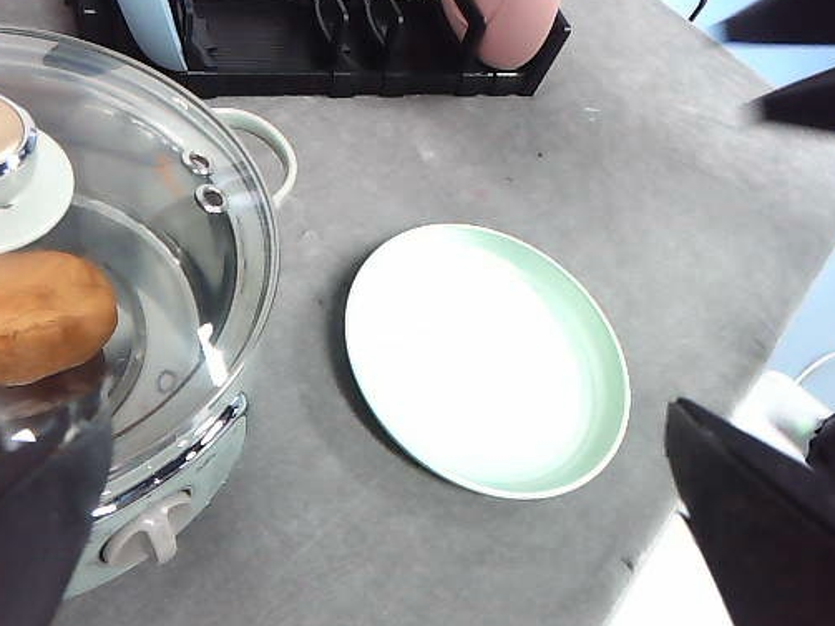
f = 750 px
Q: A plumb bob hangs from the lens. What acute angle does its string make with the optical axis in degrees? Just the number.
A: 38
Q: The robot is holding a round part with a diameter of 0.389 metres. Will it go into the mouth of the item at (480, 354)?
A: No.
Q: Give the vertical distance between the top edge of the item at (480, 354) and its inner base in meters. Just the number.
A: 0.015
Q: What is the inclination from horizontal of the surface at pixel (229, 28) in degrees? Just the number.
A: 0
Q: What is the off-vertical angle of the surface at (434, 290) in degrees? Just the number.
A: 88
